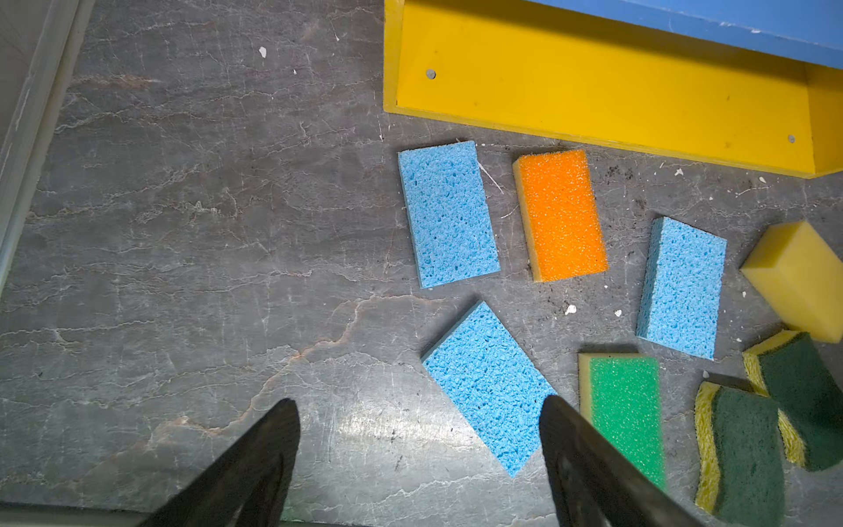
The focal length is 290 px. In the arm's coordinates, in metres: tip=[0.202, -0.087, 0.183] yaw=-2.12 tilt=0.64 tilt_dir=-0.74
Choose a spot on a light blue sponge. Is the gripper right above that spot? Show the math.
Light blue sponge: at (680, 301)
Where the gripper would land: (389, 344)
Error right in the image: about 0.288 m
Error up in the image: about 0.033 m
Image right, in the arm's axes = (cos(yaw), sin(yaw)) = (cos(-2.12), sin(-2.12)) = (-0.522, -0.853)
Image up, in the arm's axes = (-sin(yaw), cos(yaw)) = (0.853, -0.522)
Move = error right * image right + error up * image up = 0.288 * (-0.522, -0.853) + 0.033 * (0.853, -0.522) = (-0.122, -0.263) m
Target = tip + move = (0.202, -0.087) + (-0.122, -0.263) = (0.080, -0.350) m
Distance to move = sqrt((-0.122)^2 + (-0.263)^2) = 0.290 m
Lined up (within 0.02 m)? 0.290 >= 0.02, so no
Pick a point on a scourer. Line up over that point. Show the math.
Scourer: at (560, 218)
Where the gripper would land: (389, 344)
Error right in the image: about 0.160 m
Error up in the image: about 0.107 m
Image right, in the arm's axes = (cos(yaw), sin(yaw)) = (cos(-2.12), sin(-2.12)) = (-0.522, -0.853)
Image up, in the arm's axes = (-sin(yaw), cos(yaw)) = (0.853, -0.522)
Move = error right * image right + error up * image up = 0.160 * (-0.522, -0.853) + 0.107 * (0.853, -0.522) = (0.008, -0.192) m
Target = tip + move = (0.202, -0.087) + (0.008, -0.192) = (0.210, -0.279) m
Distance to move = sqrt(0.008^2 + (-0.192)^2) = 0.192 m
Lined up before the move (within 0.02 m)? 0.192 >= 0.02, so no
